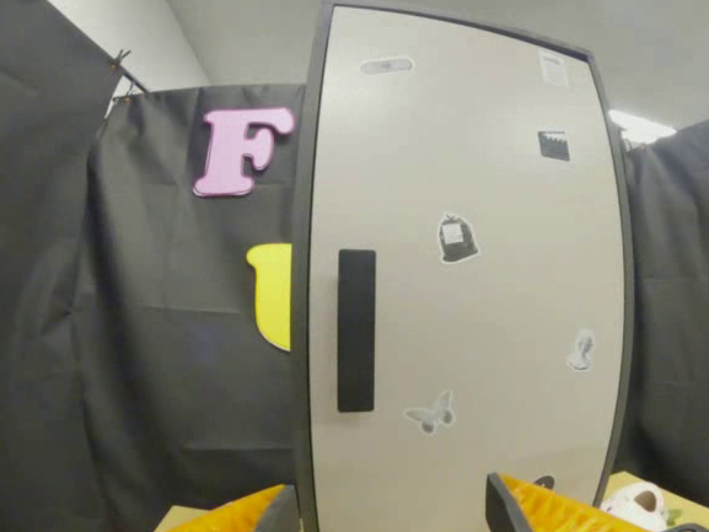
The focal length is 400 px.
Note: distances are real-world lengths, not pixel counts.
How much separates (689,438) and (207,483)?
1.469 metres

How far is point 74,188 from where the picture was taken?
3.535ft

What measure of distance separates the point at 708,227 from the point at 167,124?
179.8 cm

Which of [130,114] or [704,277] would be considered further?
[130,114]

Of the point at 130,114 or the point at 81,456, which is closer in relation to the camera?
the point at 81,456

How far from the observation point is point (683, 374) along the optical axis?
0.808 metres

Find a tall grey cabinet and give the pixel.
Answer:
[465,297]

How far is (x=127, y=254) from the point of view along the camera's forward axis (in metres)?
1.086

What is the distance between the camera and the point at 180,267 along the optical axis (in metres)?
1.101

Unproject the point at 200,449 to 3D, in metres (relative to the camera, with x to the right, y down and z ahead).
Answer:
(-0.466, 0.609, 0.986)

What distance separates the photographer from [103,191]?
43.25 inches

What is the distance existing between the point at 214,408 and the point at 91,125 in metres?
1.220

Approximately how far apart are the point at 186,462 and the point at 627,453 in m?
1.351

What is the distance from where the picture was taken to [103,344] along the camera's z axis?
3.318 ft

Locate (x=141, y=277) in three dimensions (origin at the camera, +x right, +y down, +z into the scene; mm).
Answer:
(-652, 34, 1078)

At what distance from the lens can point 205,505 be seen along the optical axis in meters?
0.947

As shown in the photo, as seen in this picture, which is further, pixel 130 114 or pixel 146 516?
pixel 130 114

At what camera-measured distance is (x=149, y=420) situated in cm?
98.5
